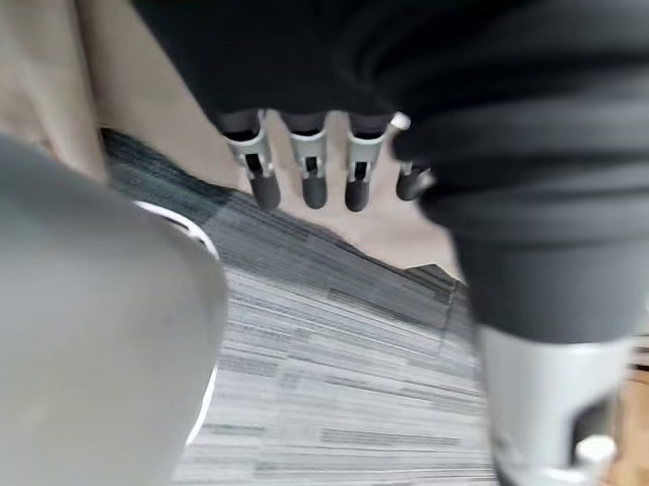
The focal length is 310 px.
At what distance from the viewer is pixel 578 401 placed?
62 mm

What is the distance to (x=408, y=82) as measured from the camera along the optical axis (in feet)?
0.19

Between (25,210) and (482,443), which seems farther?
(482,443)

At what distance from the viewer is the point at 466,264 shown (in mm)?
67

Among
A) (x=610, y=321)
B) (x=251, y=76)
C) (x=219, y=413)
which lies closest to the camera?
(x=610, y=321)

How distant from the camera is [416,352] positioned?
88.7 centimetres

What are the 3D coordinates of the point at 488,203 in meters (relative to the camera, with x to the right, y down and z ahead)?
(0.028, -0.009, 0.056)

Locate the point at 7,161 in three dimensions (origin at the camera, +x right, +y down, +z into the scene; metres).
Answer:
(-0.123, -0.035, 0.115)

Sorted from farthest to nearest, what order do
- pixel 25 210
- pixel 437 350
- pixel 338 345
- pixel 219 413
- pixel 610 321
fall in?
pixel 437 350, pixel 338 345, pixel 219 413, pixel 25 210, pixel 610 321

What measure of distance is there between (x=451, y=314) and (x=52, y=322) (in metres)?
0.99

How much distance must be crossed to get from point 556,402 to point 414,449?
101.2 cm

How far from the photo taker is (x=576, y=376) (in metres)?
0.06

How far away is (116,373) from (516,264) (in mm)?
151

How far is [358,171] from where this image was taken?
0.508 ft

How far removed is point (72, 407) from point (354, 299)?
2.176 feet

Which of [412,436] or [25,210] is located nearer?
[25,210]

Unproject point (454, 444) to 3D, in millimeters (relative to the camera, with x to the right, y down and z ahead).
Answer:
(394, 624, 1000)

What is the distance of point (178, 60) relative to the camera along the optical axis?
0.247ft

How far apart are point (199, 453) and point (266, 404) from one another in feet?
0.46

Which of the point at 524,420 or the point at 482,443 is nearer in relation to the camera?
the point at 524,420

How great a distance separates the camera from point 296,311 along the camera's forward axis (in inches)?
26.51

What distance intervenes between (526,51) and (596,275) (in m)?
0.04

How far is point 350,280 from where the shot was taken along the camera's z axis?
750 mm
